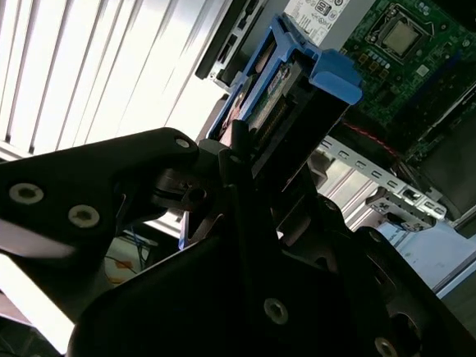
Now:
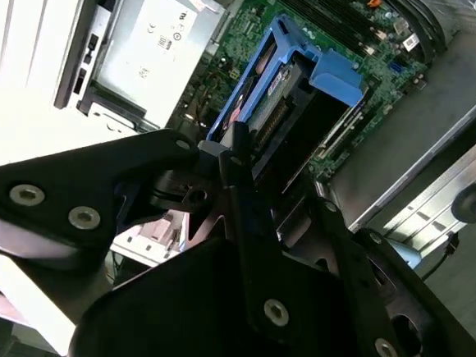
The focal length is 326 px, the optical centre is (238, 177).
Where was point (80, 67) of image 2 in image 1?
[232, 33]
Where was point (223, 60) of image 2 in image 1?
hidden
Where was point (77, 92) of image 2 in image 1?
[222, 60]
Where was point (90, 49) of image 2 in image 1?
[247, 13]
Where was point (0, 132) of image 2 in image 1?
[79, 114]
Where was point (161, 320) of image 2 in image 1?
on the gripper
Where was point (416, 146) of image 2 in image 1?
out of view
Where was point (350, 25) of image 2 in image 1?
[469, 0]
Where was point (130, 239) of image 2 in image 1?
hidden
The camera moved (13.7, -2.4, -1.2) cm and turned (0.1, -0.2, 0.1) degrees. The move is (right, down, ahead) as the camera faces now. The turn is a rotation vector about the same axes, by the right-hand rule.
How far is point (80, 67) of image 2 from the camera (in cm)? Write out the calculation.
Same point in image 1: (232, 33)
Lens distortion: small
Corrected for the turn = (232, 33) rotated by (-0.1, 0.2, -0.1) degrees = (233, 34)
Shift in x = 233 - 80 = 153 px
Pixels from centre = 233 - 238 = -5 px
Depth = (focal length · move right - pixels from centre · move ahead) / shift = (326 · 13.7 - (-5) · (-1.2)) / 153 = (4466.2 - 6) / 153 = 4460.2 / 153 = 29.2 cm
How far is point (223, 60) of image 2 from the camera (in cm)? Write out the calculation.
Same point in image 1: hidden, so can't triangulate
Depth by eye ≈ 41.8 cm
